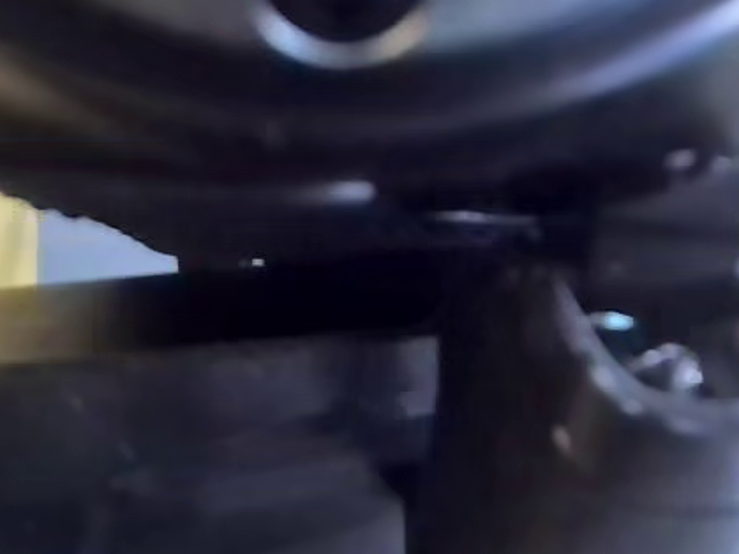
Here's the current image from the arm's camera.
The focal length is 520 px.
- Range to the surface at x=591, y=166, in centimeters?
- approximately 5.5 centimeters
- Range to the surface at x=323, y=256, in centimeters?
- approximately 6.5 centimeters
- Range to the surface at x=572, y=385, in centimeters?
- approximately 5.2 centimeters
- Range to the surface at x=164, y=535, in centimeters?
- approximately 8.0 centimeters
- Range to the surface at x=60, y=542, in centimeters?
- approximately 7.6 centimeters
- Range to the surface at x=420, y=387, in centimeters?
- approximately 7.8 centimeters
